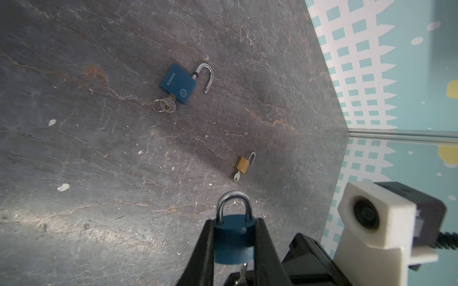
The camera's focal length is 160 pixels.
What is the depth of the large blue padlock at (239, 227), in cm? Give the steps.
Actual size ≈ 2.1 cm
Edge pixels: (214, 227), (255, 228)
Size in the image = √((255 - 214)² + (228 - 227)²) = 41 px
Distance from the camera = focal length × actual size / size in the image = 160 × 2.1 / 41 = 8.2 cm
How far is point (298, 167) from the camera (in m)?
0.459
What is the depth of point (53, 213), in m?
0.155
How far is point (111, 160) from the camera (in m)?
0.181
